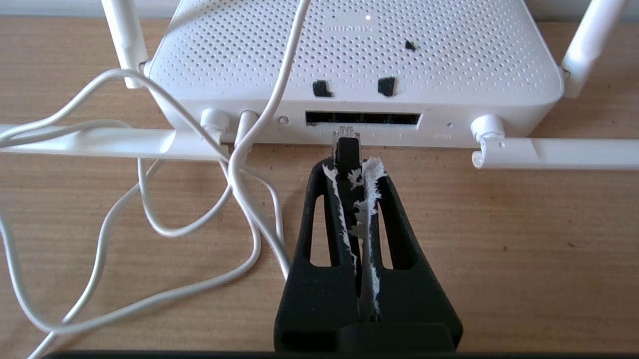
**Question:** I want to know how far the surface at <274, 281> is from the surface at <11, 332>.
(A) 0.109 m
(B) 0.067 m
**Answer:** (A) 0.109 m

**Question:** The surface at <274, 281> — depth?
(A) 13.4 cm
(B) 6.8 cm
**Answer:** (A) 13.4 cm

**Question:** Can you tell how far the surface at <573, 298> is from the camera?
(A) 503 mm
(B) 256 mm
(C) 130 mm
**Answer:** (C) 130 mm

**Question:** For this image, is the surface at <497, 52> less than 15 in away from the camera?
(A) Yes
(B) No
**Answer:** (A) Yes

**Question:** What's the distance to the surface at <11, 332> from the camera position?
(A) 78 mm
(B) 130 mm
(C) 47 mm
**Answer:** (B) 130 mm

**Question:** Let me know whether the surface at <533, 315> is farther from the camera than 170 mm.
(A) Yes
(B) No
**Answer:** (B) No

